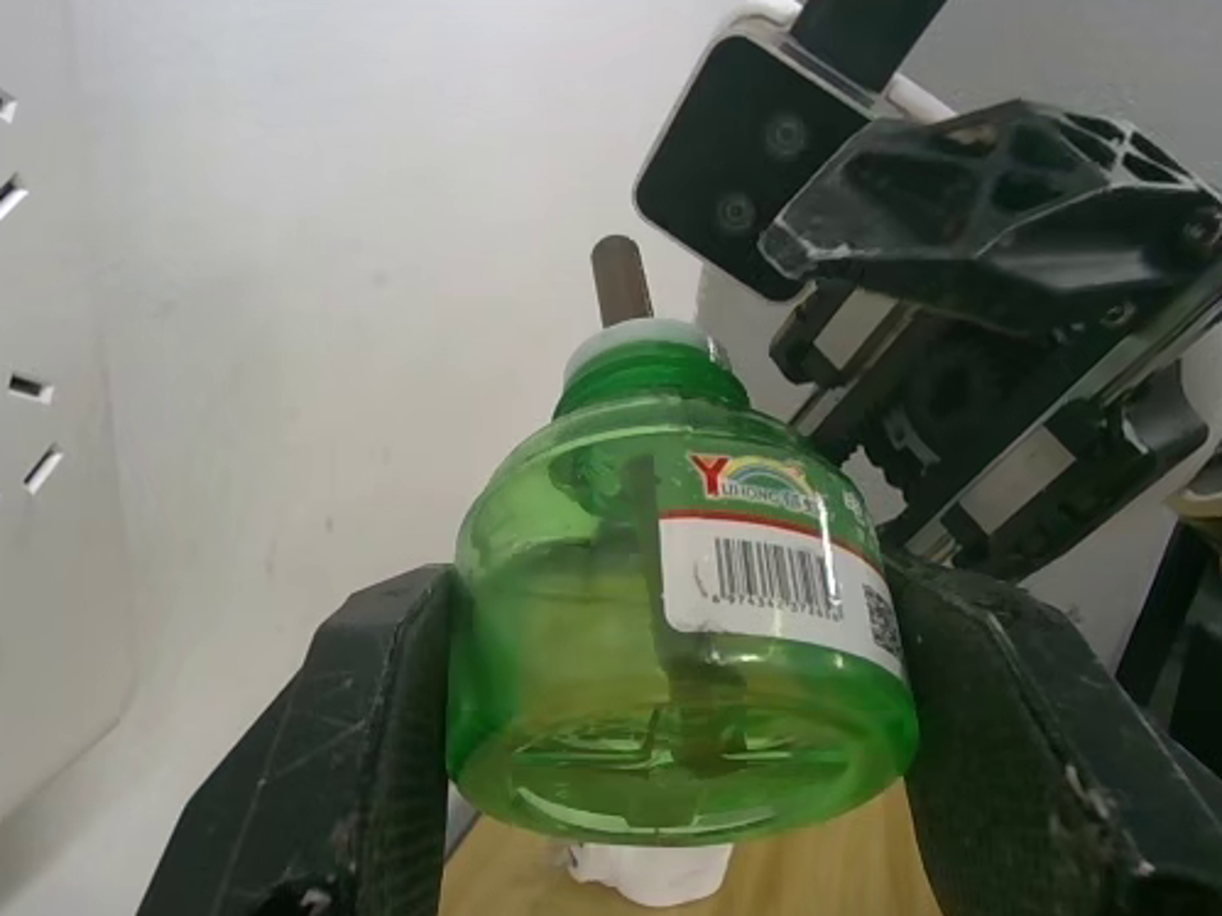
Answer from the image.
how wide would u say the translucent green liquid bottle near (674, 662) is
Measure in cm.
3.9 centimeters.
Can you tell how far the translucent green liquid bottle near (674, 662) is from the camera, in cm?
7.6 centimeters.
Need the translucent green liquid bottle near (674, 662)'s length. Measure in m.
0.056 meters.
